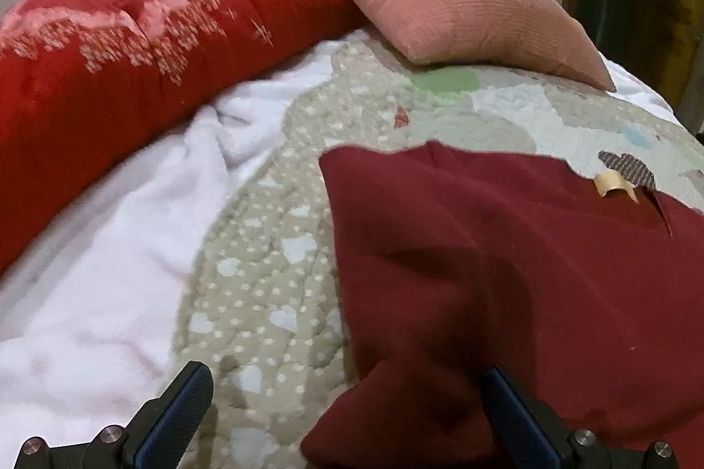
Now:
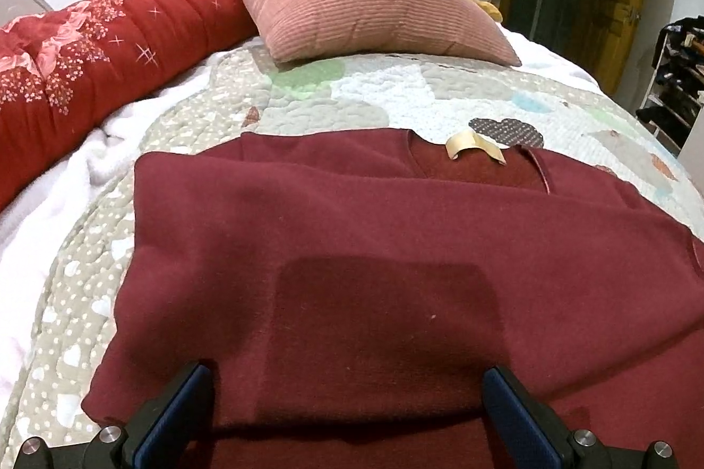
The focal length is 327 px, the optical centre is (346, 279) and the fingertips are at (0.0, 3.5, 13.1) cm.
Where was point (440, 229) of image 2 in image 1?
[622, 268]
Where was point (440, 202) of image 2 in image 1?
[618, 242]
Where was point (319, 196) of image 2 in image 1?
[533, 224]
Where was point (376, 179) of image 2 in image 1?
[563, 211]
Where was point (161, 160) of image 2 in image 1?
[359, 156]
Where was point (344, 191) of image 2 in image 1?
[549, 221]
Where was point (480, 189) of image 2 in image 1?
[638, 231]
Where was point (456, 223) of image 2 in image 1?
[629, 264]
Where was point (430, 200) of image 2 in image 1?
[608, 240]
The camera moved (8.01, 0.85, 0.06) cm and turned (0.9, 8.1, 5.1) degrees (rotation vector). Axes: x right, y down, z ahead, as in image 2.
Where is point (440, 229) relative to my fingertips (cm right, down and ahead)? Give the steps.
Same point in image 1: (622, 268)
Lens distortion: too large to triangulate
Depth by eye ≈ 14.6 cm
Right of the camera ≈ 4.4 cm
Down from the camera ≈ -2.3 cm
From the fingertips = (right, down, depth) - fingertips = (4.4, -2.3, 14.6) - (0.0, 3.5, 13.1) = (4.4, -5.8, 1.5) cm
Is that point where the fingertips would close? no
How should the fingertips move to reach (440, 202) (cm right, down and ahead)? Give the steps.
Same point in image 1: (618, 242)
Lens distortion: too large to triangulate
Depth by eye ≈ 15.7 cm
Right of the camera ≈ 4.7 cm
Down from the camera ≈ -3.9 cm
From the fingertips = (right, down, depth) - fingertips = (4.7, -3.9, 15.7) - (0.0, 3.5, 13.1) = (4.7, -7.4, 2.6) cm
Is that point where the fingertips would close? no
